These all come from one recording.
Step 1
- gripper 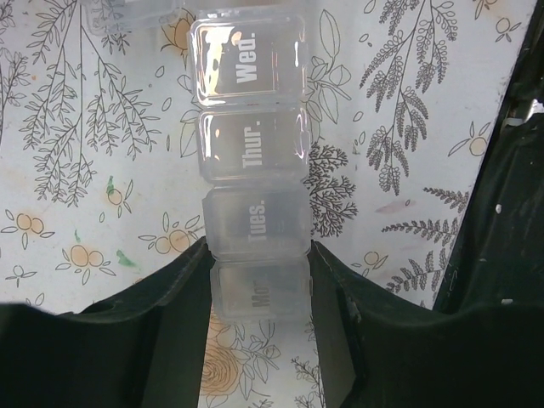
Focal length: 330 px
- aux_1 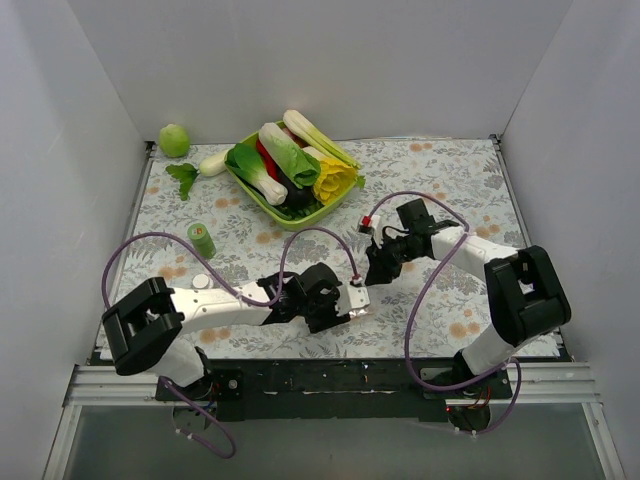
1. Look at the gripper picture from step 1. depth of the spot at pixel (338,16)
15 centimeters
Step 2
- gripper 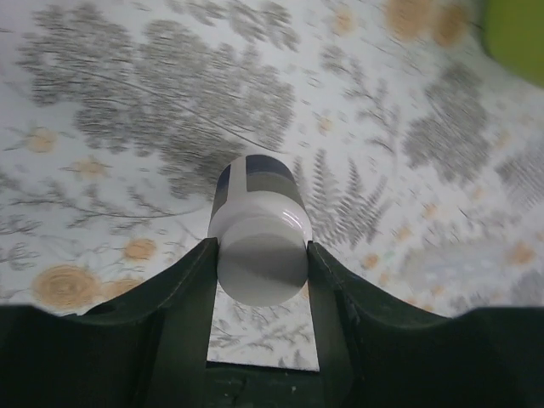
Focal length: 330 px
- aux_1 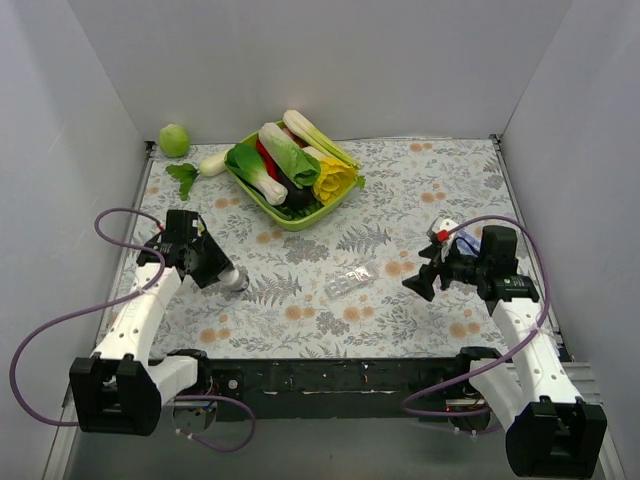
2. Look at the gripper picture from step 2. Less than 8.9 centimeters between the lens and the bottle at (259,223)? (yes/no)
no
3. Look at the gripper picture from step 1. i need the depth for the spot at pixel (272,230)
13 centimeters
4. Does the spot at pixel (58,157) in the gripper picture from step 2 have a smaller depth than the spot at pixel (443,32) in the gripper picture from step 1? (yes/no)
no
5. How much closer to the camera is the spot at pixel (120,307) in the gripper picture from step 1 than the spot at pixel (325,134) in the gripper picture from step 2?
17 centimeters
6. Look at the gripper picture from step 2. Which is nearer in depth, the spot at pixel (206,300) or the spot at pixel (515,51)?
the spot at pixel (206,300)
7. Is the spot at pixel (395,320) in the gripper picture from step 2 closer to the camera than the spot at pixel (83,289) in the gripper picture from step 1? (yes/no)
yes
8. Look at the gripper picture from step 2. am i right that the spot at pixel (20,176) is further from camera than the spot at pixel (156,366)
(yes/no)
yes
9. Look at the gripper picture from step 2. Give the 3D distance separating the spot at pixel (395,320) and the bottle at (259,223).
8 centimeters
